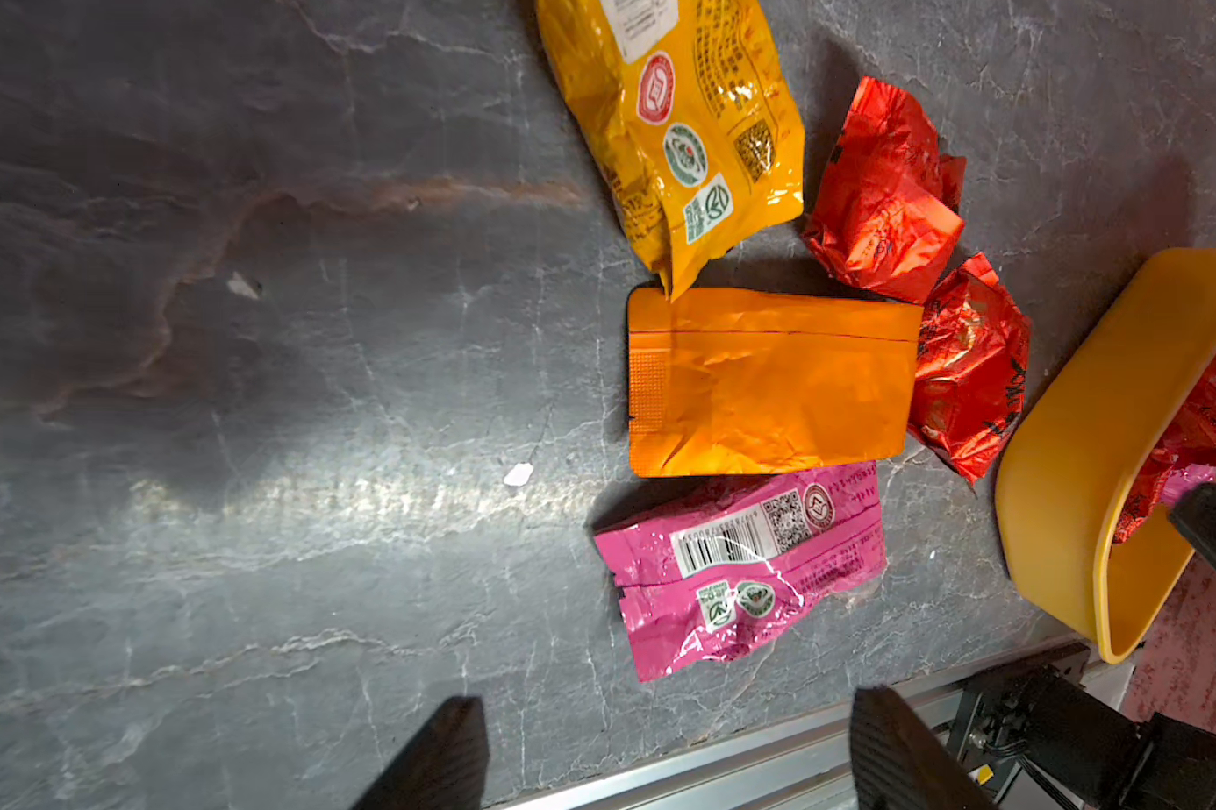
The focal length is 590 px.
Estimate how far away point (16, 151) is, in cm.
10.4
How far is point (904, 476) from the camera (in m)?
0.292
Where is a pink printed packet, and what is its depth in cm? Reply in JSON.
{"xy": [726, 563], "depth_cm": 19.6}
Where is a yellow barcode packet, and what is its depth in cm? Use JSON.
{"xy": [650, 19], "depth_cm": 12.8}
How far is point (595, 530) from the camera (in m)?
0.195
